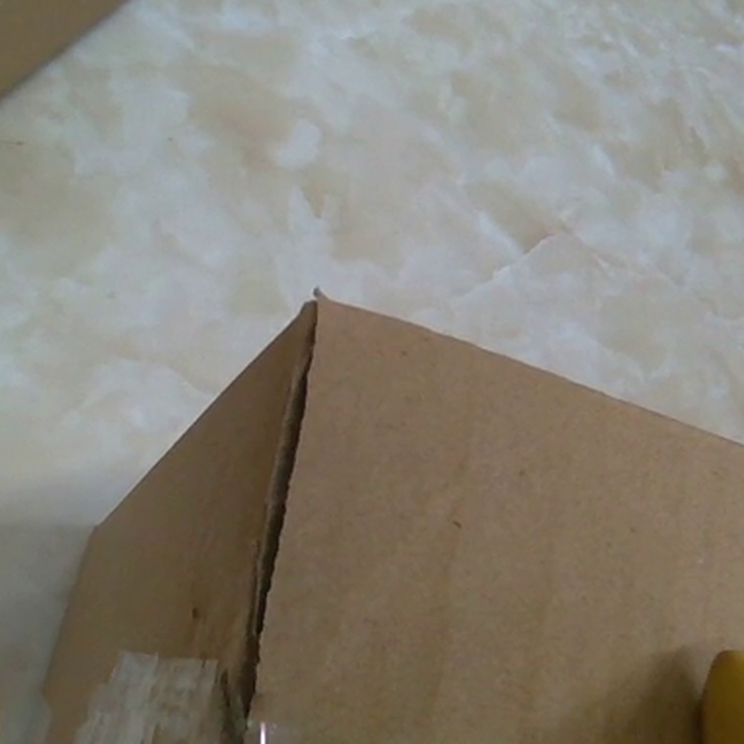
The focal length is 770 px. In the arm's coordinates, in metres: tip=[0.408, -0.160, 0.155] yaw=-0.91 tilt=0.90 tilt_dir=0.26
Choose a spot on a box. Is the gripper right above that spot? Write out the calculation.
Box: pixel (548, 579)
Going straight down, the gripper lands at: (346, 689)
Gap right in the image ≈ 0.020 m
Gap up in the image ≈ 0.012 m
Image right, in the arm's axes = (cos(yaw), sin(yaw)) = (cos(-0.91), sin(-0.91)) = (0.614, -0.790)
Image up, in the arm's axes = (-sin(yaw), cos(yaw)) = (0.790, 0.614)
Move = gap right * image right + gap up * image up = 0.020 * (0.614, -0.790) + 0.012 * (0.790, 0.614) = (0.022, -0.008) m
Goal = tip + move = (0.408, -0.160) + (0.022, -0.008) = (0.430, -0.168) m
Length of the move = sqrt(0.022^2 + (-0.008)^2) = 0.023 m
Lined up (within 0.02 m)? 0.023 >= 0.02, so no
